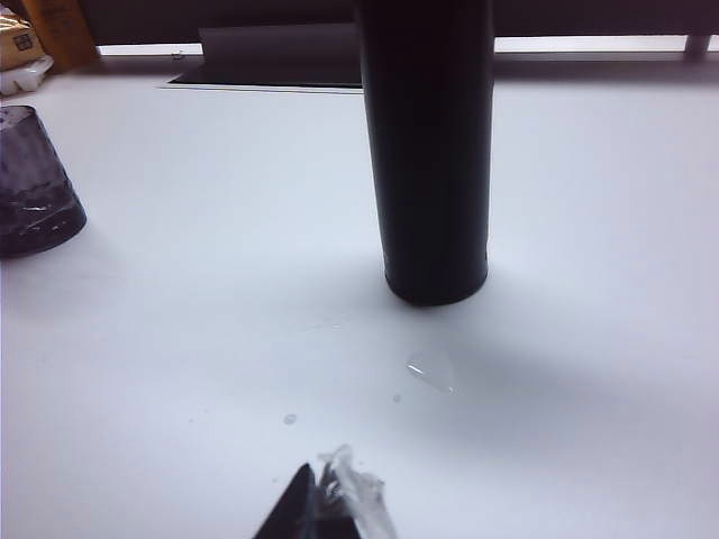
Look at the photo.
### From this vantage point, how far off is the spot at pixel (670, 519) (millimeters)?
191

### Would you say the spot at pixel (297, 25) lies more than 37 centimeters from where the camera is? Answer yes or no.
Yes

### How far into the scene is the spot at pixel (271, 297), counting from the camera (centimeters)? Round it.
33

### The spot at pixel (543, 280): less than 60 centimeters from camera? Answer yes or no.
Yes

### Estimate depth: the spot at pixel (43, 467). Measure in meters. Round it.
0.25

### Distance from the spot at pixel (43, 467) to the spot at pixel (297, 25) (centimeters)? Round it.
65

